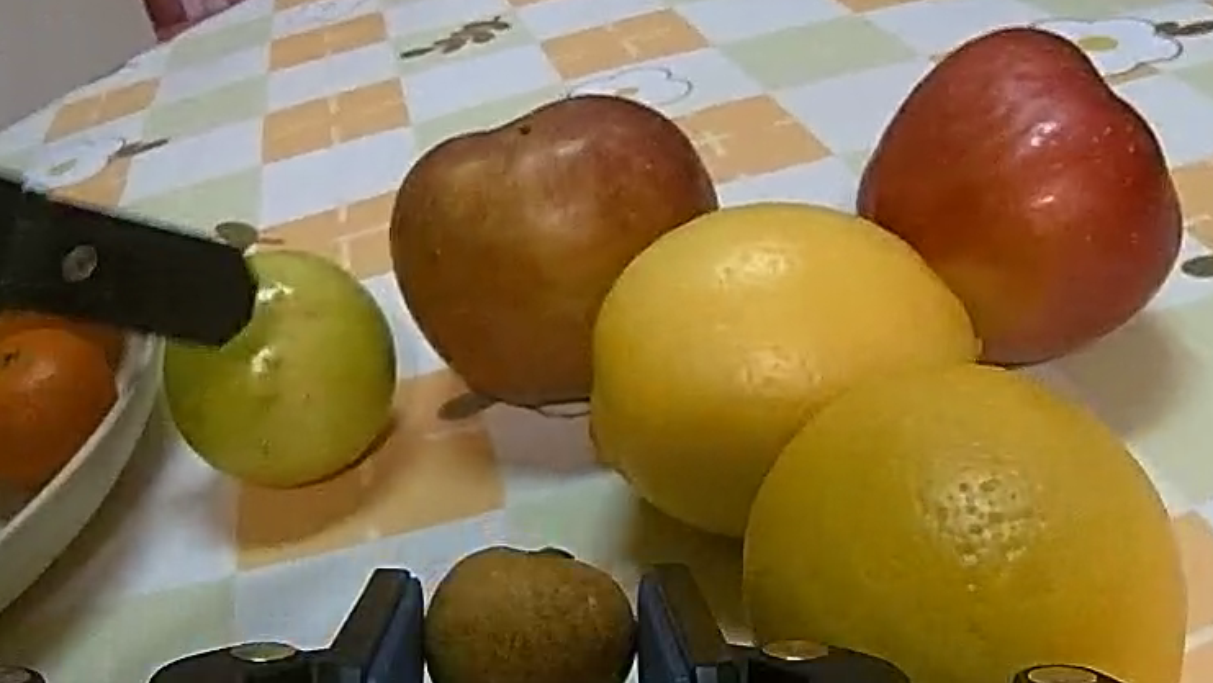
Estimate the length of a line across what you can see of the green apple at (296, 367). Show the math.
Actual size ≈ 4.6 cm
Edges: (209, 463), (366, 291)
Apparent size = √((366 - 209)² + (463 - 291)²) = 233 px
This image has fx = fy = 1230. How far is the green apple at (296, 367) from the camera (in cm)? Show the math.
Depth = focal length × actual size / apparent size = 1230 × 4.6 / 233 = 24.3 cm
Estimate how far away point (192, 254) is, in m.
0.196
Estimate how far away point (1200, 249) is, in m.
0.247
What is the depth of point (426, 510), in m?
0.238
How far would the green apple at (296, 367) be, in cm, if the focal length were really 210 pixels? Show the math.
Depth = focal length × actual size / apparent size = 210 × 4.6 / 233 = 4.1 cm
